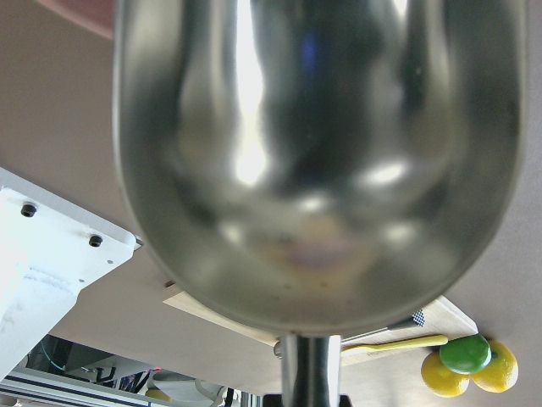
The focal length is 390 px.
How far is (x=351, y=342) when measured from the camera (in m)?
0.538

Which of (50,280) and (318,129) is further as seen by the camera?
(50,280)

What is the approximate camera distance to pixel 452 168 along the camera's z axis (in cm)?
14.8

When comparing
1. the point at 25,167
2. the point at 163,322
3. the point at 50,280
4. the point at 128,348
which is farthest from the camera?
the point at 128,348

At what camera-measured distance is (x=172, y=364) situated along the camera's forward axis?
26.80 inches

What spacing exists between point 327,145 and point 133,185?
7.6cm

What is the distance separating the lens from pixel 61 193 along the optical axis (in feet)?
1.087

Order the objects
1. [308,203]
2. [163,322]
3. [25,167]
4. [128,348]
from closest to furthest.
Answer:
[308,203], [25,167], [163,322], [128,348]

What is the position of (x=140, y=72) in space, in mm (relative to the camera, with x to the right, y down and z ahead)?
(-54, -53, 161)

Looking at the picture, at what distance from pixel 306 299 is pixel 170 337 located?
0.521 m

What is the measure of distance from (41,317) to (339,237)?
37.9 cm

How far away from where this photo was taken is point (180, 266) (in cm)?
11.3

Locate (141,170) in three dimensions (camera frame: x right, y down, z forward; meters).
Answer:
(-0.050, -0.012, 0.150)

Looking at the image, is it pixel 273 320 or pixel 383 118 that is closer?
pixel 273 320

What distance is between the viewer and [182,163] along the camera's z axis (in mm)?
144

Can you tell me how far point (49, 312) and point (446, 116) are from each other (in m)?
0.419

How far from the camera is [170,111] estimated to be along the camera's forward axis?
150 mm

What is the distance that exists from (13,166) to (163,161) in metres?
0.237

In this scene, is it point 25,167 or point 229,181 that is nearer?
point 229,181

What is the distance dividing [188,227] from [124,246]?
27.3 centimetres

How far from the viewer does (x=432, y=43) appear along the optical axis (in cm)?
15.3

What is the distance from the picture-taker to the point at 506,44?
162mm

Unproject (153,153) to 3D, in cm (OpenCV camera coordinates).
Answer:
(-4.4, -1.8, 14.7)
